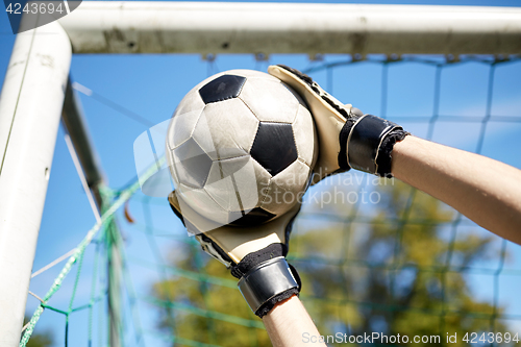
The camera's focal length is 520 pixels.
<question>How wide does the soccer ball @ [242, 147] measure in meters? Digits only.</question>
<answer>0.220</answer>
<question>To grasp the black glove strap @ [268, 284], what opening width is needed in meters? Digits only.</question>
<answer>0.058</answer>
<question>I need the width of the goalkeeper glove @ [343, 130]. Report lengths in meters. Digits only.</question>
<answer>0.122</answer>
